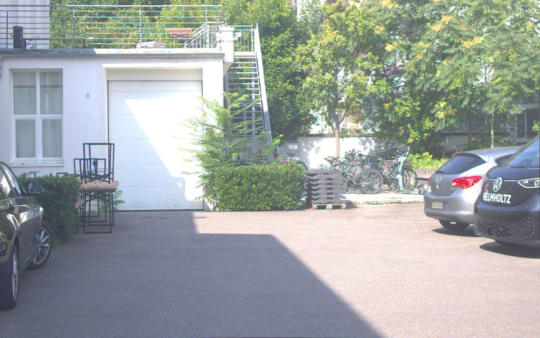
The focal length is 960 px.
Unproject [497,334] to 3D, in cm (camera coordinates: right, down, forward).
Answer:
(191, 140, 805)

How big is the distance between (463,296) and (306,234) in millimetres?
6919

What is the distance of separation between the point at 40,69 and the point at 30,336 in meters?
16.8

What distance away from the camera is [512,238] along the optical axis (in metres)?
13.3

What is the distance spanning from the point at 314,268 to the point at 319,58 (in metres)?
19.1

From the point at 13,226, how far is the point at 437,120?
24771mm

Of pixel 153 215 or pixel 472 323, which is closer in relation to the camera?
pixel 472 323

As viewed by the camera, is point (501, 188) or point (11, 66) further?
point (11, 66)

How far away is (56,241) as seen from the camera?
11.9 m

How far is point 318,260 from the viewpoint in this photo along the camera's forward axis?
13.1 meters

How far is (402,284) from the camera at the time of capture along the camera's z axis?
1091cm

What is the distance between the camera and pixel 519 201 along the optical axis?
13.0 metres

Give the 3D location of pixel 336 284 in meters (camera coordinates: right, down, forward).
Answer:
(0.78, 1.34, 10.97)

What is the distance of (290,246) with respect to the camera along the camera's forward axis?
14733mm

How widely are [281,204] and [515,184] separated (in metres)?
9.88

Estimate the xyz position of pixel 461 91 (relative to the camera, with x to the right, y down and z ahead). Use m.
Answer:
(6.64, -2.50, 33.01)

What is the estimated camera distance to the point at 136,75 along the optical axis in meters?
24.8

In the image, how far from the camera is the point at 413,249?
1462 cm

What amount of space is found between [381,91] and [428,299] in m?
21.1

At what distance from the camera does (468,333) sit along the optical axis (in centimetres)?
809

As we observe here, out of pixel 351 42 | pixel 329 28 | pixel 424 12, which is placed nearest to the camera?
pixel 351 42

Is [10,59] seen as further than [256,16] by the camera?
No

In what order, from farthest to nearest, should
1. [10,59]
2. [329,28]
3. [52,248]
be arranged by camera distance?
[329,28], [10,59], [52,248]
